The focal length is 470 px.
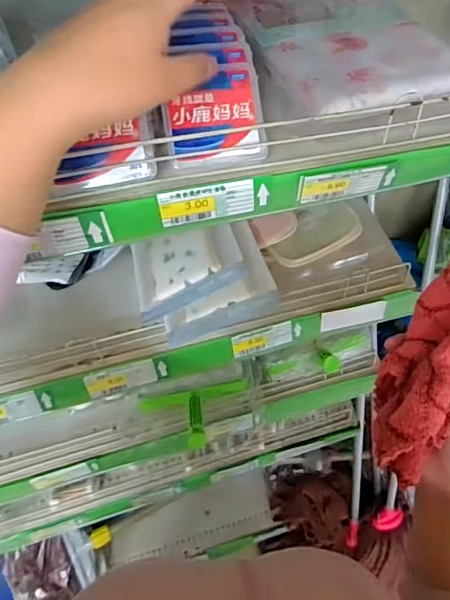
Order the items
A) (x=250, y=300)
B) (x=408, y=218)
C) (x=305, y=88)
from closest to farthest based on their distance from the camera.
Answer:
(x=305, y=88) < (x=250, y=300) < (x=408, y=218)

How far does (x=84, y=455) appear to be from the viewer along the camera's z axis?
0.783 meters

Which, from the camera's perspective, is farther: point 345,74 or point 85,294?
point 85,294

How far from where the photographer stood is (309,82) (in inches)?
16.30

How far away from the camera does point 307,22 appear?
49.5cm

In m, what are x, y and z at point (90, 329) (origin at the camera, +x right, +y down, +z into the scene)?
(-0.175, 0.034, 0.677)

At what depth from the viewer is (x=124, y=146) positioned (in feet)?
1.222

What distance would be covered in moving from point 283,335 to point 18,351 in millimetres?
322

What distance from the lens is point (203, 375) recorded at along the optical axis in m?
0.775

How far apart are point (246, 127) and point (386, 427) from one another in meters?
0.270

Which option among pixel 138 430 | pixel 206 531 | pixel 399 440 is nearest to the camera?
pixel 399 440

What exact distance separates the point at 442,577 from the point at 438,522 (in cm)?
3.8

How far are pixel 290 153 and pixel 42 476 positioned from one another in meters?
0.593

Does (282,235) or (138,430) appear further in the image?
(138,430)

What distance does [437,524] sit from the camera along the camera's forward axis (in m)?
0.399

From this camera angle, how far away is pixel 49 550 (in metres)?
1.203

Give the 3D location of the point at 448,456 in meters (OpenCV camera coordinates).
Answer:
(0.186, 0.129, 0.393)

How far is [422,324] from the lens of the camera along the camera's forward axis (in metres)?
0.404

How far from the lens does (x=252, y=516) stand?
139.4 cm

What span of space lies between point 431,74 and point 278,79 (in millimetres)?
149

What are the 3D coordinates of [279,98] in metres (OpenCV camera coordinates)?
(0.052, -0.199, 0.442)

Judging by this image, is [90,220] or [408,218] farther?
[408,218]

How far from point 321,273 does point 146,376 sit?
253 millimetres
